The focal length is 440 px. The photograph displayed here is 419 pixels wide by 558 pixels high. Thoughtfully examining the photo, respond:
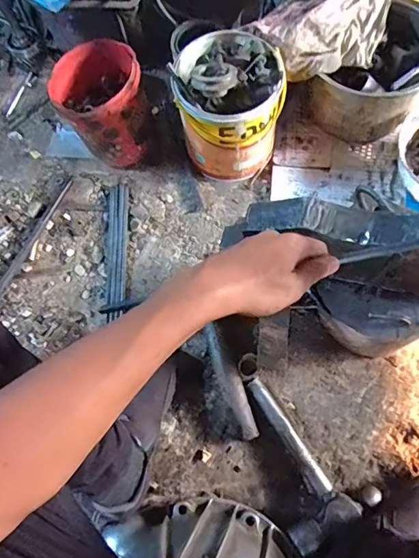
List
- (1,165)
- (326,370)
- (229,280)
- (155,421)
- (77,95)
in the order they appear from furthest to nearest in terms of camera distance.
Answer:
(1,165), (77,95), (326,370), (155,421), (229,280)

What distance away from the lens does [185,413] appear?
0.712 meters

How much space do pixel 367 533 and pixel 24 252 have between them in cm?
71.7

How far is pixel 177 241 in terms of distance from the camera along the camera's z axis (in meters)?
0.826

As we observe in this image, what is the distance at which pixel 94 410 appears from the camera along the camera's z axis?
0.296 m

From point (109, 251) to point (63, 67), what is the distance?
32.7 centimetres

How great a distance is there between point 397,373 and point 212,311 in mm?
499

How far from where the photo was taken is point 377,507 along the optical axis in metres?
0.608

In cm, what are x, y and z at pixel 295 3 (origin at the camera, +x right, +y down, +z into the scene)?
(14.7, -47.3, 75.6)

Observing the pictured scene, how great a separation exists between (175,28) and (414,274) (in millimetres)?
625

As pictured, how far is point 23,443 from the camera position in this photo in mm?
272

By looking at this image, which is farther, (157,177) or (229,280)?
(157,177)

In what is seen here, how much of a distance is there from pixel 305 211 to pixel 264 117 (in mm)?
340

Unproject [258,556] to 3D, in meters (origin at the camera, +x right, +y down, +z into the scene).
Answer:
(0.061, 0.347, 0.551)

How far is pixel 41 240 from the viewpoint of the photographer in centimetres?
83.2

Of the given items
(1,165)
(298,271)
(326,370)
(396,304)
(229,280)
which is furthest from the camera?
(1,165)

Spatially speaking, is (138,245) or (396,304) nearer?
(396,304)

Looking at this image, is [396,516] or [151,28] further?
[151,28]

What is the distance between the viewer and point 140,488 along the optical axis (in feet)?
2.029

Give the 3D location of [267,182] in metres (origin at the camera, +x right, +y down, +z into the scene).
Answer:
(0.113, -0.186, 0.852)

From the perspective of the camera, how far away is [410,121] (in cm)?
79.3

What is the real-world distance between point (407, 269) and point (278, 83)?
358mm

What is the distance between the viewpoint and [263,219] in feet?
1.561
